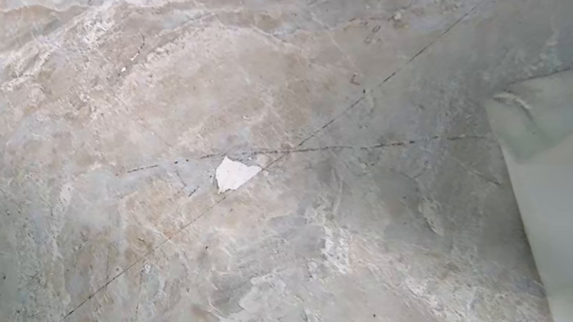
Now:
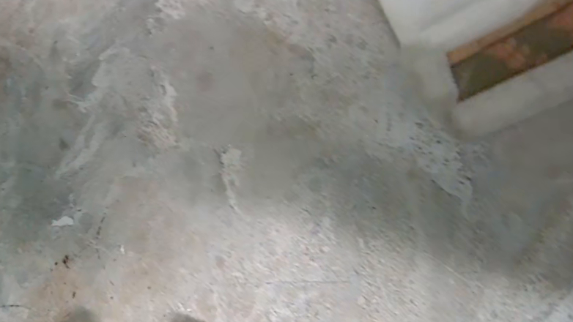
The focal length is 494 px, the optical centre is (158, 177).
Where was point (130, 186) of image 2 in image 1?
out of view
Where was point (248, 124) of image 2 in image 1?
out of view
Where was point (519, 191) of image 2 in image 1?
out of view
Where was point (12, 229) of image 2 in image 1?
out of view
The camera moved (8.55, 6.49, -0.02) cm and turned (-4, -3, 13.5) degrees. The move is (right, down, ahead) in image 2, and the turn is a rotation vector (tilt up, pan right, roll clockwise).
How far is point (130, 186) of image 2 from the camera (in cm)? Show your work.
Match in image 1: out of view, so can't triangulate
Depth ≈ 21.0 cm
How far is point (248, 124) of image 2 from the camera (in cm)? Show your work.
Match in image 1: out of view, so can't triangulate
Depth ≈ 19.4 cm
